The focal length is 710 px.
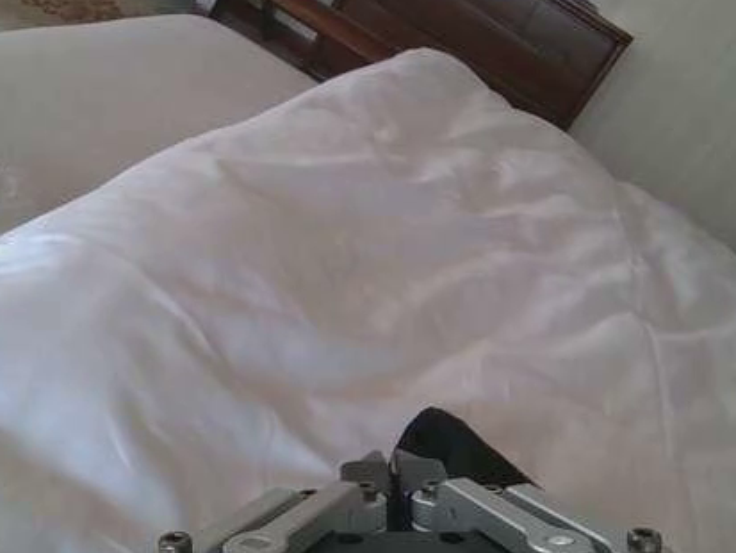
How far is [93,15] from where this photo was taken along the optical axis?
2547 mm

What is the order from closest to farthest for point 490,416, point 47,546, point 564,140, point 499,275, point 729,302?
point 47,546 → point 490,416 → point 499,275 → point 729,302 → point 564,140

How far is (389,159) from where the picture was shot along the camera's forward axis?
75.2cm

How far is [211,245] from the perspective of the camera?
0.400 meters

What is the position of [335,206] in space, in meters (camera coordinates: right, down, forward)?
(-0.027, -0.058, 0.587)

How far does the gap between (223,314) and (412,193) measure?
0.382 meters

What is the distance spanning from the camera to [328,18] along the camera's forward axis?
1.655 meters

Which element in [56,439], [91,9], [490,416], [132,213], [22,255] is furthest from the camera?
[91,9]

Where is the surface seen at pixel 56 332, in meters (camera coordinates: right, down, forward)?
(-0.130, 0.023, 0.288)

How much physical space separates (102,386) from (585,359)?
46.6 cm

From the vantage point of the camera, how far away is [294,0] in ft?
5.402

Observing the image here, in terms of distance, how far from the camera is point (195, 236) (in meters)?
0.398

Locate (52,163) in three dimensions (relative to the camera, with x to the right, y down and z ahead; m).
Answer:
(-0.356, -0.128, 0.789)

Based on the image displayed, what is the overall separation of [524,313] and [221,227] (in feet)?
1.126

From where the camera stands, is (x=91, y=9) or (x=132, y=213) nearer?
(x=132, y=213)

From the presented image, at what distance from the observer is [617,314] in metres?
0.771

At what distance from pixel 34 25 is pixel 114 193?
7.021ft

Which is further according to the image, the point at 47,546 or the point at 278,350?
the point at 278,350

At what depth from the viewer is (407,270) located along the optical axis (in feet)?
1.942

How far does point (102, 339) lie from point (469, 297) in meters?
0.382

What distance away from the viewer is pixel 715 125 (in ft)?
11.080

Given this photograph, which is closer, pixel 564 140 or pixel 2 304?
pixel 2 304

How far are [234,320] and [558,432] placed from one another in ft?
0.835
